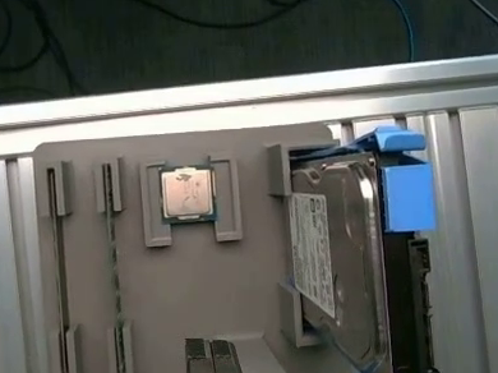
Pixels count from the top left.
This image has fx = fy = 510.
If a text caption were centered exactly between the square processor chip at column 188, row 193 and the disk, on which side of the caption would the square processor chip at column 188, row 193 be: right or left? Return JSON.
Answer:
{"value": "left"}
In image pixels, stepping by dx = x of the square processor chip at column 188, row 193 minus x of the disk moves you which way, right or left? Return JSON.
Answer:
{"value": "left"}
